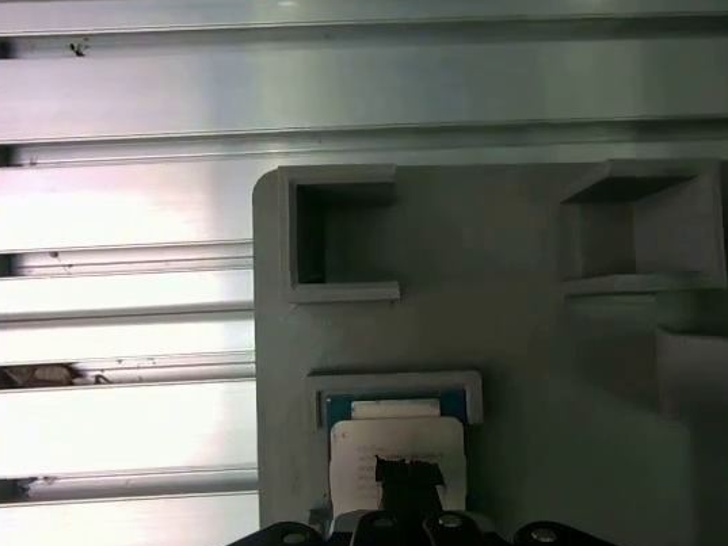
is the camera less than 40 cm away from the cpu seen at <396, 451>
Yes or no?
yes
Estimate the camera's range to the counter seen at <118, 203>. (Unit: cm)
19.3
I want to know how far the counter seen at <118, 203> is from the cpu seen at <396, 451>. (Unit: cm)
13.0
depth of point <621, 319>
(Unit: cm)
18.6
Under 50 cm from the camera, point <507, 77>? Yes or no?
yes
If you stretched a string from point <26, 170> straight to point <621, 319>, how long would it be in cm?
21.8
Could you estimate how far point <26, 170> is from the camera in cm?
19.3
